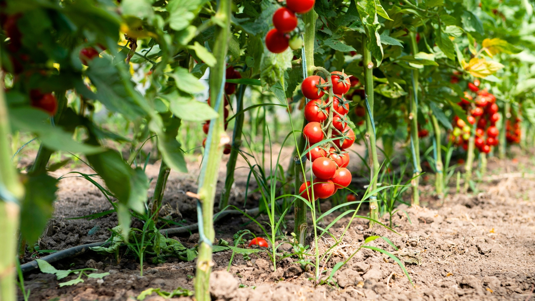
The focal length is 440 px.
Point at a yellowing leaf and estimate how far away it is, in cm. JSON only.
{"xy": [481, 67], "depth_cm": 121.3}
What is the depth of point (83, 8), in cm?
54.5
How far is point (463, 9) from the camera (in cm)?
121.6
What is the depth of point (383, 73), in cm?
116.2
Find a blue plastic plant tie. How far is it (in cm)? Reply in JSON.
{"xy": [203, 166], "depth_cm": 66.3}
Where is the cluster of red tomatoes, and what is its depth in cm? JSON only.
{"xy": [315, 133], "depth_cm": 79.8}
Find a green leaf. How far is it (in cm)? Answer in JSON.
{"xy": [47, 131], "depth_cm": 52.6}
